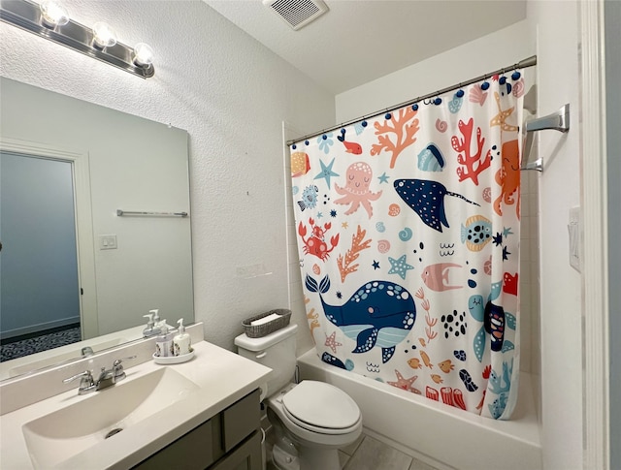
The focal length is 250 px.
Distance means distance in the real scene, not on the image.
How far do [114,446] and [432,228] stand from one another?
1468 mm

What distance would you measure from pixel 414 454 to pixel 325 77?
2667mm

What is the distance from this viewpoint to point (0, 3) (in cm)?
82

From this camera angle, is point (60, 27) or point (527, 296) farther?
point (527, 296)

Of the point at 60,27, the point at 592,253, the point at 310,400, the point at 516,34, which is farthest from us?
the point at 516,34

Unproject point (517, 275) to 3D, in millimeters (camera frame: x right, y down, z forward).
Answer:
(938, 185, 1145)

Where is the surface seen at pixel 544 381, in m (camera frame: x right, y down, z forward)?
(0.94, 0.59, 1.02)

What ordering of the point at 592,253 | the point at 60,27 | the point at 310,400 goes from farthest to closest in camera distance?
1. the point at 310,400
2. the point at 60,27
3. the point at 592,253

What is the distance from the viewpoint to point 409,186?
1.41m

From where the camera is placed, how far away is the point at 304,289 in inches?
73.5

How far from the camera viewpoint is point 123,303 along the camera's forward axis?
3.64ft

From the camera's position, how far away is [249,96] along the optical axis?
163 centimetres

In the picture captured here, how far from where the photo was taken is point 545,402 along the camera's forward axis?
0.98m

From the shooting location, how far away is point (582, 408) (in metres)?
0.40

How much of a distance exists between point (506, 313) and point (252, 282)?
1353 millimetres

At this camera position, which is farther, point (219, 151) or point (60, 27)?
point (219, 151)

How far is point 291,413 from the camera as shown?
1.25 m

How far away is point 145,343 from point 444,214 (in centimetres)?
157

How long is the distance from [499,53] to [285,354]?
2374 millimetres

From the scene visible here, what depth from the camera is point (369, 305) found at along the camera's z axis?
5.20ft

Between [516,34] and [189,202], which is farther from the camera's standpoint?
[516,34]

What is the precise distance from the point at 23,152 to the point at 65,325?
0.64 meters

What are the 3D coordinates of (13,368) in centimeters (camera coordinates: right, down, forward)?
(-100, 45, 85)
